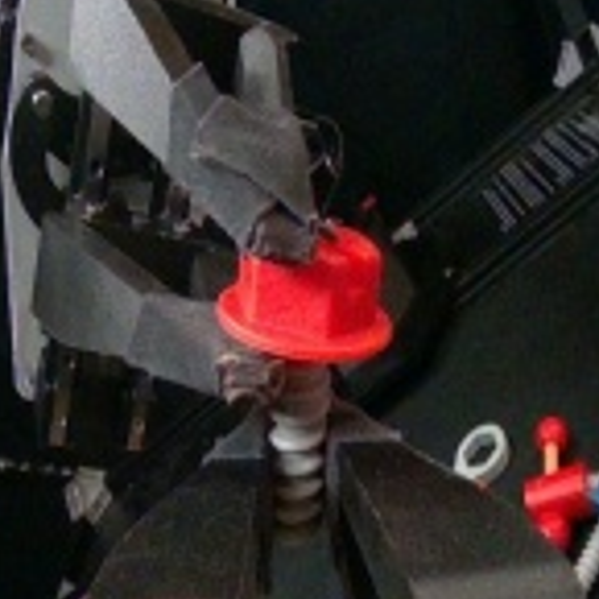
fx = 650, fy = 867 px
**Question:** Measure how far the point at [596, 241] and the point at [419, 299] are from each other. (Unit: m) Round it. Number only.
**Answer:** 0.17

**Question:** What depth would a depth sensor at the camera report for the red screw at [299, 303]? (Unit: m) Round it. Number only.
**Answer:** 0.10

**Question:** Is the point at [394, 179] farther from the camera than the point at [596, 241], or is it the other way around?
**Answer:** point at [394, 179]

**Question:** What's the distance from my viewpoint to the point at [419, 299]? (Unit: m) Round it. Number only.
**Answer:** 0.67

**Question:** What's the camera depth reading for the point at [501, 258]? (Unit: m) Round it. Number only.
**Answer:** 0.67

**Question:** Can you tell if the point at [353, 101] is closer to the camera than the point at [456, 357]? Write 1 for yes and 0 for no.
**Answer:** 0

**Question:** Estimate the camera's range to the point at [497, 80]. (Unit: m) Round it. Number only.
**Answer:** 0.82

